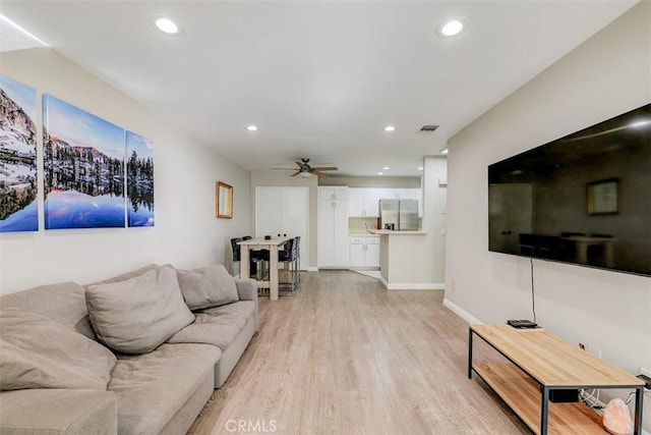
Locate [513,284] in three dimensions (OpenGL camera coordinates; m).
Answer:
(1.83, -0.65, -2.67)

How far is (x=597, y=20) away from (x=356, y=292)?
4373mm

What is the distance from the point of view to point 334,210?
7.21 metres

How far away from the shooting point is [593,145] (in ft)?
5.45

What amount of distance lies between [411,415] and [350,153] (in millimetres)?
3955

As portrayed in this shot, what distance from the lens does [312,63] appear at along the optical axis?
2.09m

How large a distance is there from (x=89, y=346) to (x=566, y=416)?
2.84 m

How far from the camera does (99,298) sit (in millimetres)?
1727

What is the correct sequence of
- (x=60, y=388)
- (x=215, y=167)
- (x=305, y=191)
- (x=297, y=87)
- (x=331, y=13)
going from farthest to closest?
1. (x=305, y=191)
2. (x=215, y=167)
3. (x=297, y=87)
4. (x=331, y=13)
5. (x=60, y=388)

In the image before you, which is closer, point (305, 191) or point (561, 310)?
point (561, 310)

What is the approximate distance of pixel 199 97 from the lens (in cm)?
266

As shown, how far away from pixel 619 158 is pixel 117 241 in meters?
3.68

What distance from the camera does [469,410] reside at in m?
1.90

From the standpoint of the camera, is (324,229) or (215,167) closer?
(215,167)

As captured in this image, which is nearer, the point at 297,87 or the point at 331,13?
the point at 331,13

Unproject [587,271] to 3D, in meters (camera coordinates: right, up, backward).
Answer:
(1.79, -0.37, -1.88)

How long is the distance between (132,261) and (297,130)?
2.41 metres

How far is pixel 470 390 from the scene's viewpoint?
6.93ft

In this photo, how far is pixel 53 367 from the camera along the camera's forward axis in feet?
4.06

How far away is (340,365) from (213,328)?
3.81 feet

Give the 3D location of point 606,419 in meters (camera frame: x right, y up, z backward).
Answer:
(1.54, -1.10, -1.50)

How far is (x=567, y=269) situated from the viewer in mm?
2041

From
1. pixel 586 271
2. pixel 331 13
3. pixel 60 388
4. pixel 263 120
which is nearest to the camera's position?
pixel 60 388
